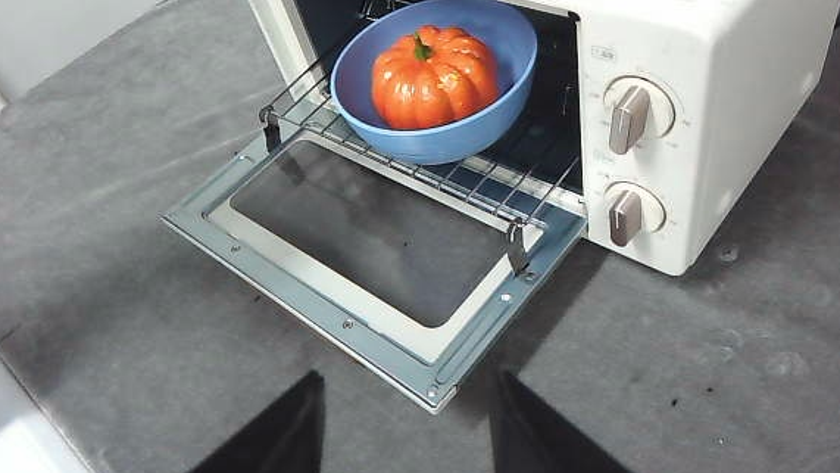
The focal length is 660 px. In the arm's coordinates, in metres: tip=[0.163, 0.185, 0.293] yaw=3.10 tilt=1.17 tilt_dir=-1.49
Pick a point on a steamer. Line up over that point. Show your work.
Steamer: at (715, 56)
Where the gripper would land: below the picture
Gap right in the picture ~ 0.116 m
Gap up in the picture ~ 0.187 m
Picture right, in the arm's axes = (cos(yaw), sin(yaw)) = (cos(3.10), sin(3.10)) = (-0.999, 0.042)
Picture up, in the arm's axes = (-sin(yaw), cos(yaw)) = (-0.042, -0.999)
Move = gap right * picture right + gap up * picture up = 0.116 * (-0.999, 0.042) + 0.187 * (-0.042, -0.999) = (-0.124, -0.182) m
Target = tip + move = (0.163, 0.185) + (-0.124, -0.182) = (0.039, 0.003) m
Length of the move = sqrt((-0.124)**2 + (-0.182)**2) = 0.220 m
Lined up before the move (within 0.02 m)? 0.220 >= 0.02, so no
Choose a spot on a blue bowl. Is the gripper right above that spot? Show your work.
Blue bowl: at (480, 130)
Where the gripper would land: below the picture
Gap right in the picture ~ 0.009 m
Gap up in the picture ~ 0.253 m
Picture right, in the arm's axes = (cos(yaw), sin(yaw)) = (cos(3.10), sin(3.10)) = (-0.999, 0.042)
Picture up, in the arm's axes = (-sin(yaw), cos(yaw)) = (-0.042, -0.999)
Move = gap right * picture right + gap up * picture up = 0.009 * (-0.999, 0.042) + 0.253 * (-0.042, -0.999) = (-0.020, -0.252) m
Target = tip + move = (0.163, 0.185) + (-0.020, -0.252) = (0.143, -0.067) m
Length of the move = sqrt((-0.020)**2 + (-0.252)**2) = 0.253 m
Lined up (within 0.02 m)? 0.253 >= 0.02, so no
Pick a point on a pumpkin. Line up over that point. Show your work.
Pumpkin: at (433, 77)
Where the gripper would land: below the picture
Gap right in the picture ~ -0.014 m
Gap up in the picture ~ 0.288 m
Picture right, in the arm's axes = (cos(yaw), sin(yaw)) = (cos(3.10), sin(3.10)) = (-0.999, 0.042)
Picture up, in the arm's axes = (-sin(yaw), cos(yaw)) = (-0.042, -0.999)
Move = gap right * picture right + gap up * picture up = -0.014 * (-0.999, 0.042) + 0.288 * (-0.042, -0.999) = (0.002, -0.288) m
Target = tip + move = (0.163, 0.185) + (0.002, -0.288) = (0.165, -0.103) m
Length of the move = sqrt(0.002**2 + (-0.288)**2) = 0.288 m
Lined up before the move (within 0.02 m)? 0.288 >= 0.02, so no
